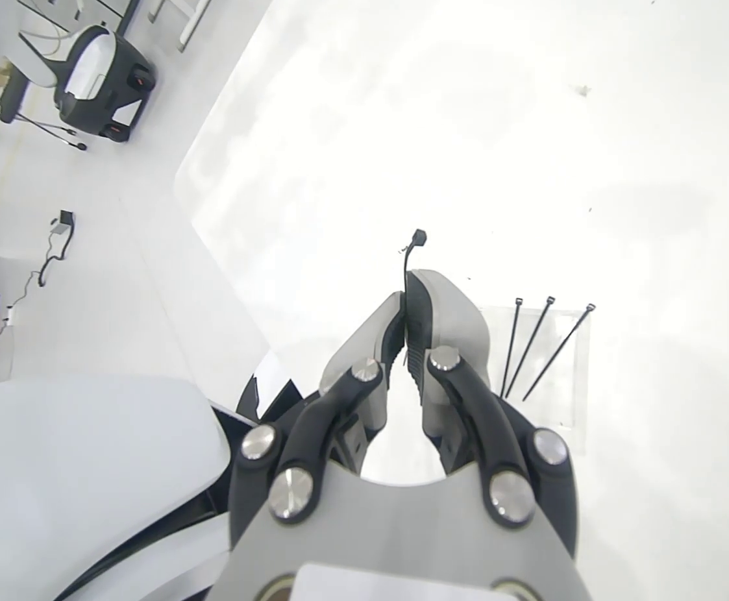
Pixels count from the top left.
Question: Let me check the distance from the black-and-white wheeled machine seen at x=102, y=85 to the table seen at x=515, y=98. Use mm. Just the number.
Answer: 2895

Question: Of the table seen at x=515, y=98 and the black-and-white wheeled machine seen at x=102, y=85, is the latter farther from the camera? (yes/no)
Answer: Yes

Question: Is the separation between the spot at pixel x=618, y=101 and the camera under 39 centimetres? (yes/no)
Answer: Yes

